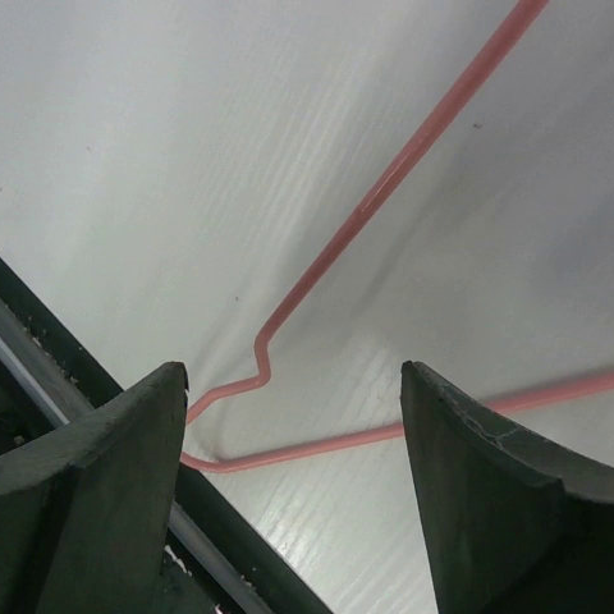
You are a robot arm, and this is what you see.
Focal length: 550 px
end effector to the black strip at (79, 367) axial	7.6 centimetres
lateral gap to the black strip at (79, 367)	Left by 11.1 centimetres
